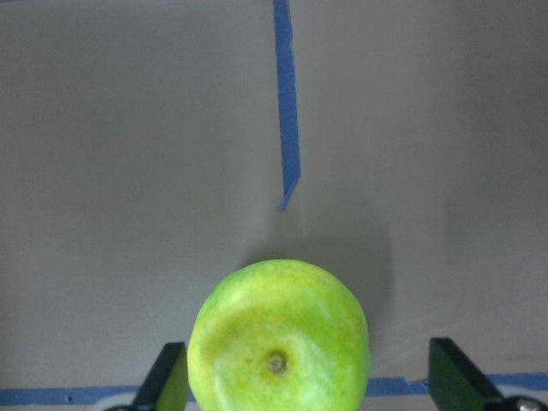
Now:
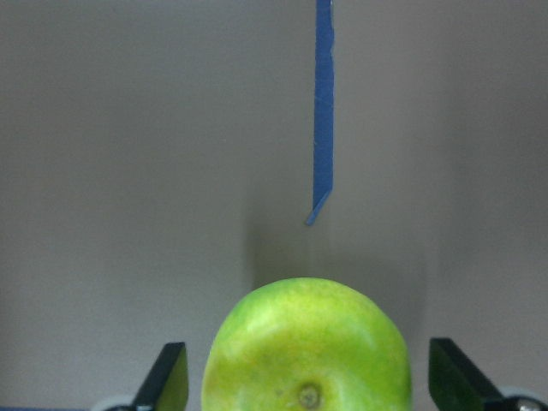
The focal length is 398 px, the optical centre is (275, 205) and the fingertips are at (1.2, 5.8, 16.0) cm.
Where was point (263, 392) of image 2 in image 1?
[235, 361]
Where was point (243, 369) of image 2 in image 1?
[217, 343]
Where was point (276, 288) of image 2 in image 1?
[246, 271]
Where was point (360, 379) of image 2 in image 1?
[316, 345]
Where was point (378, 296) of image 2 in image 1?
[350, 271]
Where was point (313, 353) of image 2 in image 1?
[275, 325]
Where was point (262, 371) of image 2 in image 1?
[233, 343]
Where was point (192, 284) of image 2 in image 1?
[181, 271]
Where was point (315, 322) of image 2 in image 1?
[275, 299]
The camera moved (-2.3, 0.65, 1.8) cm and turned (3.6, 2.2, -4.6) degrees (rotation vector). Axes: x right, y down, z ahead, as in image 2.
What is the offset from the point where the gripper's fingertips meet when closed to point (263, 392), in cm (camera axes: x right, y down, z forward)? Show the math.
Match in image 1: (235, 361)
Lens distortion: small
Without the rotation = (235, 361) rotated by (-3.6, -2.2, 4.6) degrees = (204, 387)
Disparity in x = 204 − 263 = -59 px
Pixels from centre = 204 − 275 = -71 px
Depth = (focal length × move right − pixels from centre × move ahead) / disparity = (398 × (-2.3) − (-71) × 1.8) / (-59) = (-915.4 − (-127.8)) / (-59) = -787.6 / (-59) = 13.3 cm
Right of the camera = (x − centre x) × depth / focal length = (263 − 275) × 13.3 / 398 = -0.4 cm
Down from the camera = (y − centre y) × depth / focal length = (392 − 205) × 13.3 / 398 = 6.2 cm
From the fingertips = (right, down, depth) − fingertips = (-0.4, 6.2, 13.3) − (1.2, 5.8, 16.0) = (-1.6, 0.4, -2.7) cm
Would the fingertips close on that exact spot? maybe
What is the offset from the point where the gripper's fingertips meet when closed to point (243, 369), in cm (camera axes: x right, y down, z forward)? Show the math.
Match in image 1: (217, 343)
Lens distortion: small
Without the rotation = (217, 343) rotated by (-3.6, -2.2, 4.6) degrees = (187, 367)
Disparity in x = 187 − 243 = -56 px
Pixels from centre = 187 − 275 = -88 px
Depth = (focal length × move right − pixels from centre × move ahead) / disparity = (398 × (-2.3) − (-88) × 1.8) / (-56) = (-915.4 − (-158.4)) / (-56) = -757 / (-56) = 13.5 cm
Right of the camera = (x − centre x) × depth / focal length = (243 − 275) × 13.5 / 398 = -1.1 cm
Down from the camera = (y − centre y) × depth / focal length = (369 − 205) × 13.5 / 398 = 5.6 cm
From the fingertips = (right, down, depth) − fingertips = (-1.1, 5.6, 13.5) − (1.2, 5.8, 16.0) = (-2.3, -0.2, -2.5) cm
Would the fingertips close on that exact spot? maybe
